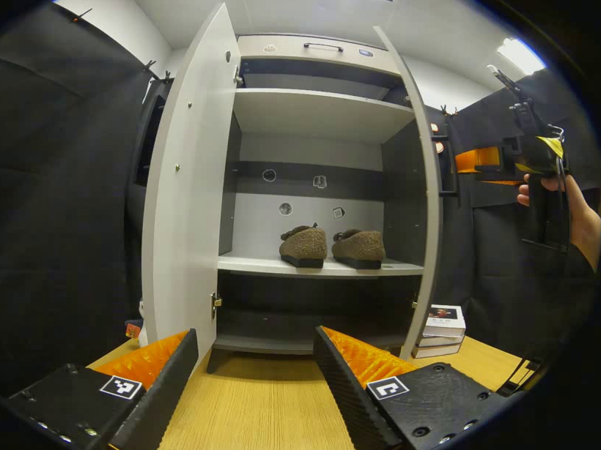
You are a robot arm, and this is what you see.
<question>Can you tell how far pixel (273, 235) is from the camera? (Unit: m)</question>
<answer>0.715 meters</answer>
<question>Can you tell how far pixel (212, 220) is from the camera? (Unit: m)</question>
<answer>0.394 meters</answer>
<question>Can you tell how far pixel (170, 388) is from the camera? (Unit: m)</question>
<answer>0.070 meters</answer>
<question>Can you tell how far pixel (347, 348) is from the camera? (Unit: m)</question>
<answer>0.117 meters</answer>
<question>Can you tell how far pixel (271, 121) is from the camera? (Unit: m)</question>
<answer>0.610 meters</answer>
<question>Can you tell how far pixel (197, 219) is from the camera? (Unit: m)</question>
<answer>0.313 meters</answer>
